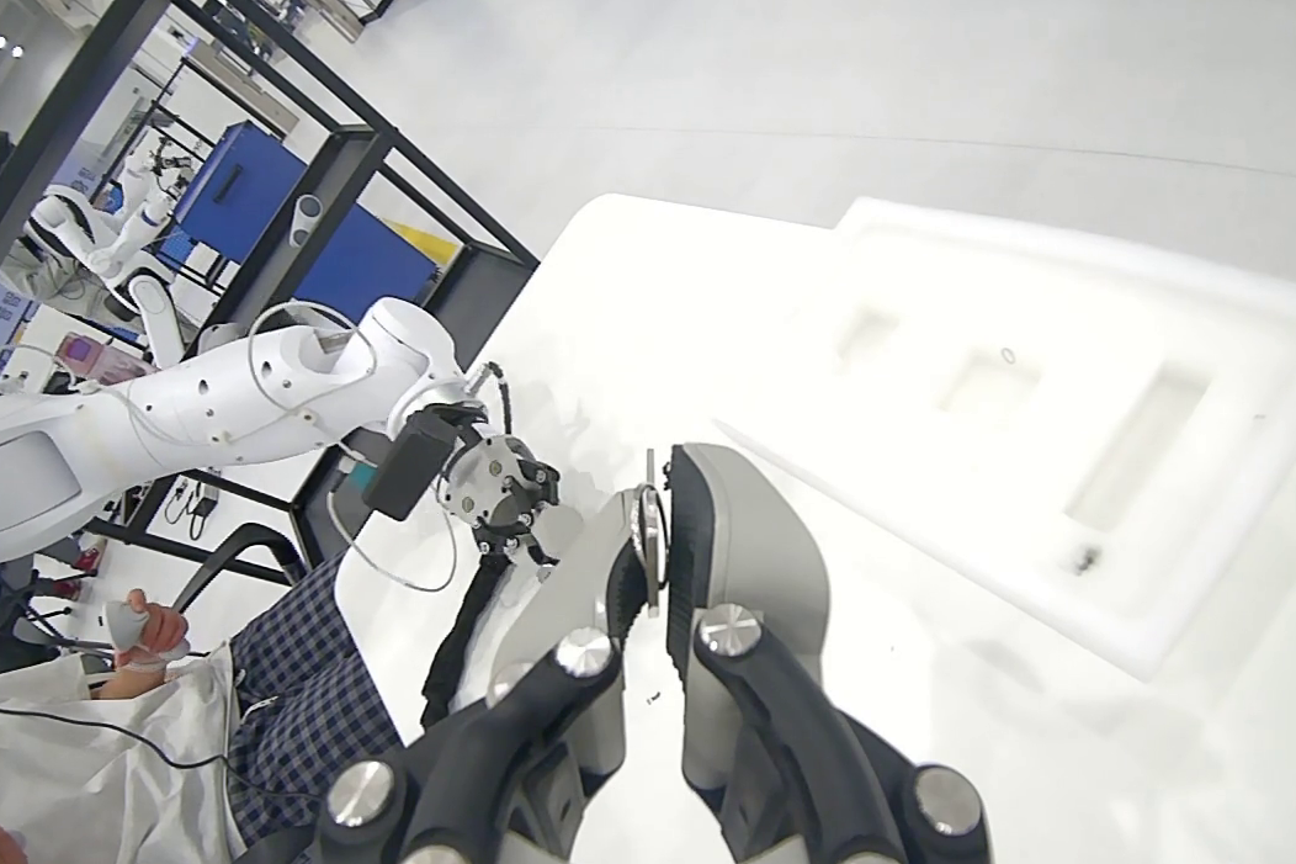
Weighing the white foam tray located at (1138, 354) against the small flat silver key located at (647, 530) for camera distance, the nearer is the small flat silver key.
In the real world, the longest dimension of the white foam tray located at (1138, 354) is about 11.9 inches.
From the small flat silver key located at (647, 530) to the white foam tray located at (1138, 354) it is 13.1 inches.
